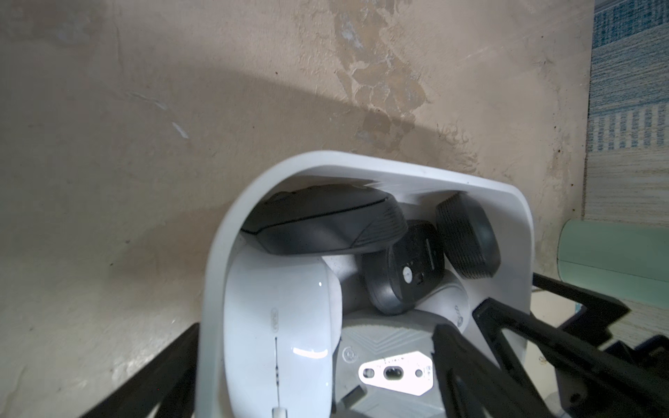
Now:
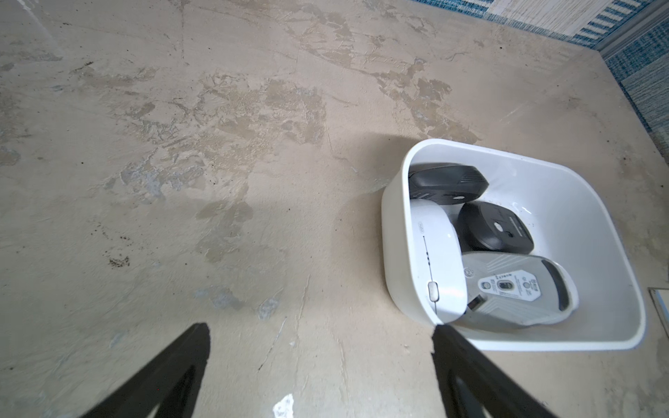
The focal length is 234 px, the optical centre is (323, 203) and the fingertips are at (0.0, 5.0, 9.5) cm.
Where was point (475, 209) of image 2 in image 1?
[382, 256]
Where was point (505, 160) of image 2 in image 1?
[444, 183]
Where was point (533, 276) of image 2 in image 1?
[429, 361]
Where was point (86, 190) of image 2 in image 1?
out of view
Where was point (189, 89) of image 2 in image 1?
out of view
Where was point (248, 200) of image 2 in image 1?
out of view
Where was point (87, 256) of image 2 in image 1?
out of view
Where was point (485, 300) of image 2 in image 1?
[365, 393]
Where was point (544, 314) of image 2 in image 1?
[430, 411]
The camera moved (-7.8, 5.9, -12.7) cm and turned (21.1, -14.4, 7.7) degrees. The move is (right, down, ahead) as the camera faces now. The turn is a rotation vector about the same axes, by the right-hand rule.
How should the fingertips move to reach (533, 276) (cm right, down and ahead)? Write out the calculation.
In image 1: (429, 361)
Lens distortion: small
With the camera's turn undone = (429, 361) rotated by (-21.1, 14.4, -7.7) degrees = (644, 577)
Shift in y = 577 - 276 = 301 px
Pixels from centre = 577 - 203 = 374 px
Depth = (focal length * move down - pixels from centre * move ahead) / shift = (234 * 5.9 - 374 * (-12.7)) / 301 = (1380.6 - (-4749.8)) / 301 = 6130.4 / 301 = 20.4 cm
Right of the camera ~ 18.4 cm
Down from the camera ~ 6.0 cm
From the fingertips = (right, down, depth) - fingertips = (18.4, 6.0, 20.4) - (0.0, 5.0, 9.5) = (18.4, 1.0, 10.9) cm
Is that point where the fingertips would close? no
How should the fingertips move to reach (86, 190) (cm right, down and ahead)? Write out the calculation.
In image 1: out of view, so can't triangulate
Estimated depth ~ 19.0 cm
Right of the camera ~ -19.3 cm
Down from the camera ~ -0.9 cm
From the fingertips = (right, down, depth) - fingertips = (-19.3, -0.9, 19.0) - (0.0, 5.0, 9.5) = (-19.3, -5.9, 9.5) cm
Is that point where the fingertips would close? no
